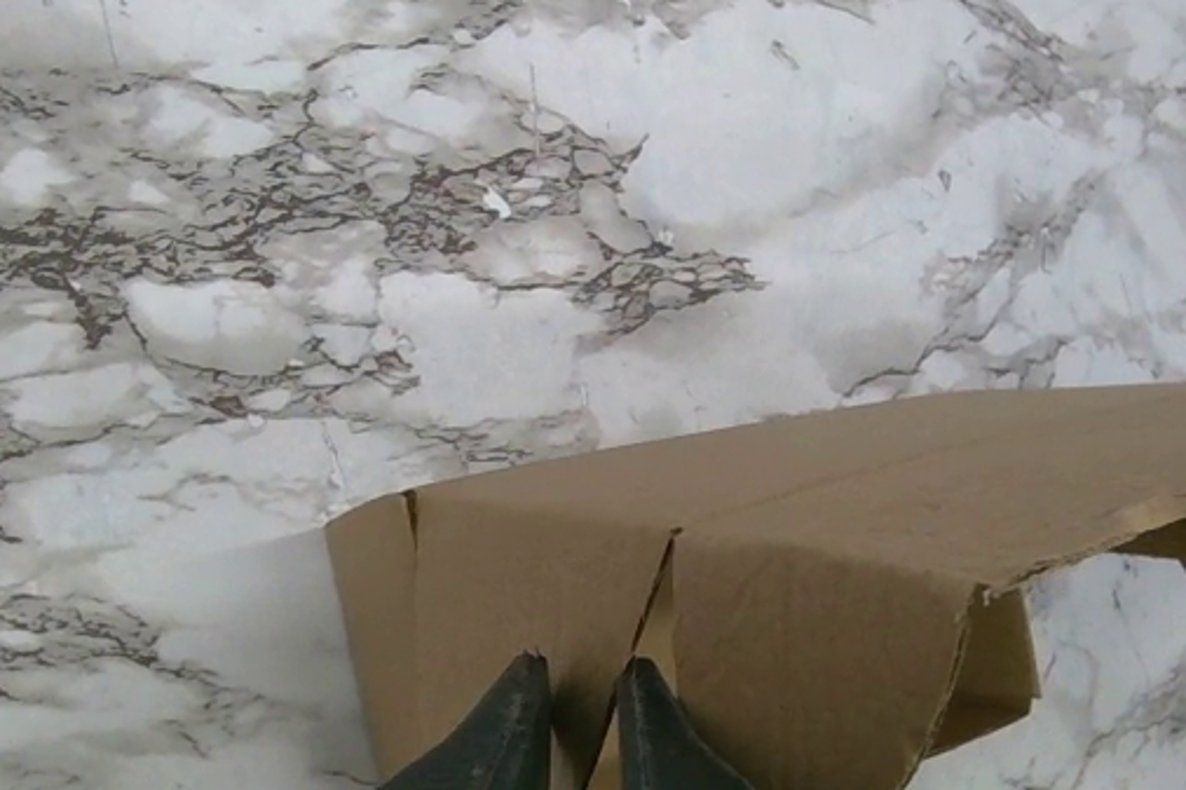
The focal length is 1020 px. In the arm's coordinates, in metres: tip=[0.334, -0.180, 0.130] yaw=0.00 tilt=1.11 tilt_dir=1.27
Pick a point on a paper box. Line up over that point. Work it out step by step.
Paper box: at (800, 554)
Going straight down, the gripper lands at: (583, 677)
Gap right in the image ~ 0.003 m
Gap up in the image ~ 0.013 m
Image right, in the arm's axes = (cos(yaw), sin(yaw)) = (cos(0.00), sin(0.00)) = (1.000, 0.000)
Image up, in the arm's axes = (-sin(yaw), cos(yaw)) = (0.000, 1.000)
Move = gap right * image right + gap up * image up = 0.003 * (1.000, 0.000) + 0.013 * (0.000, 1.000) = (0.003, 0.013) m
New position = tip + move = (0.334, -0.180) + (0.003, 0.013) = (0.337, -0.167) m
Length of the move = sqrt(0.003**2 + 0.013**2) = 0.013 m
Lined up before the move (within 0.02 m)? 0.013 < 0.02, so yes
